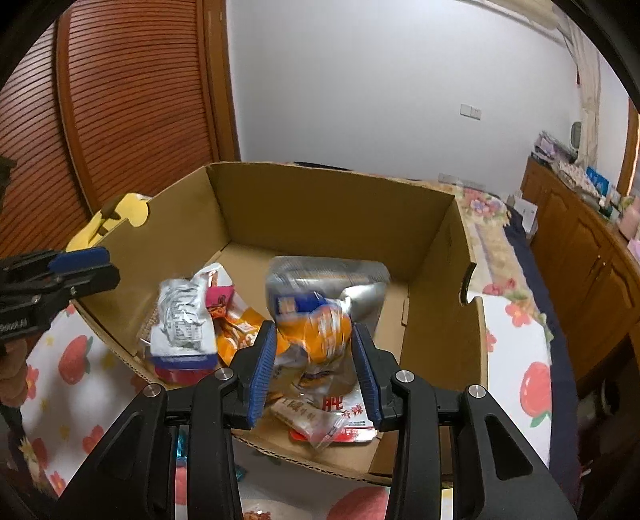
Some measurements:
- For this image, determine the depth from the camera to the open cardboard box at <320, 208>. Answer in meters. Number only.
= 0.273
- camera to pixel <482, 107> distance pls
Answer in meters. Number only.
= 1.221
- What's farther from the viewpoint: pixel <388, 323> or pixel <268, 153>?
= pixel <268, 153>
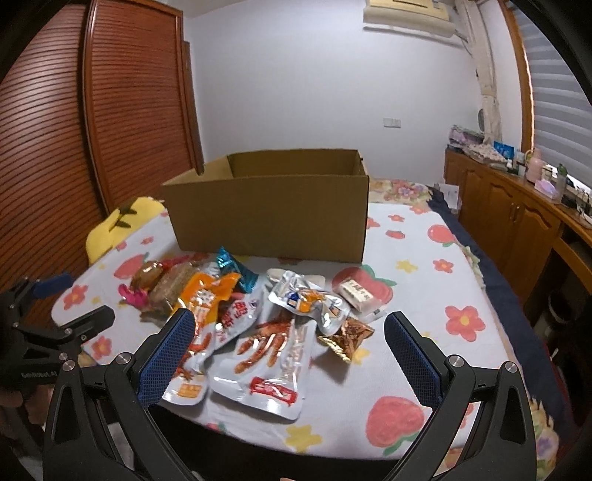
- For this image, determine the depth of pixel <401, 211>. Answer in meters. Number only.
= 0.443
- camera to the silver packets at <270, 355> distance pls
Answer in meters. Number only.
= 0.177
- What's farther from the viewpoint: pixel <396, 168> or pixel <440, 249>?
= pixel <396, 168>
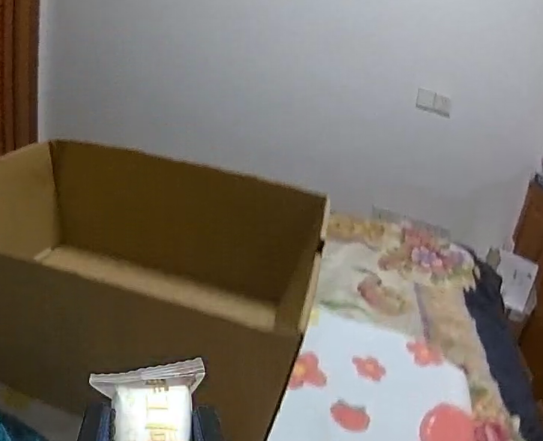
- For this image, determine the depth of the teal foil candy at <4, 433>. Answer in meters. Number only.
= 0.224
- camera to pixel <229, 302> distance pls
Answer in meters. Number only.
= 0.461
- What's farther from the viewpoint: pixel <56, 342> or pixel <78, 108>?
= pixel <78, 108>
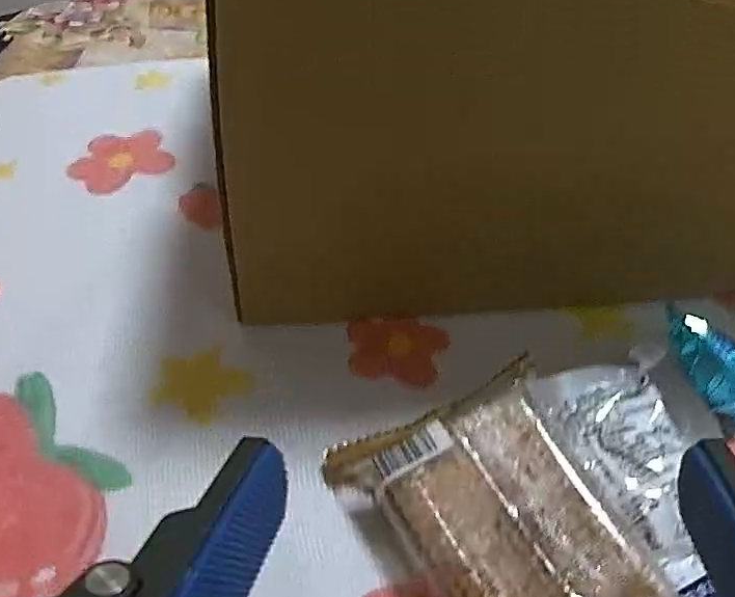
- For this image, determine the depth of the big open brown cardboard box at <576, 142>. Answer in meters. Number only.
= 0.172
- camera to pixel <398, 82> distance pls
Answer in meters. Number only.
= 0.154
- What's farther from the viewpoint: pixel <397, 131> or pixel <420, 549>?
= pixel <397, 131>
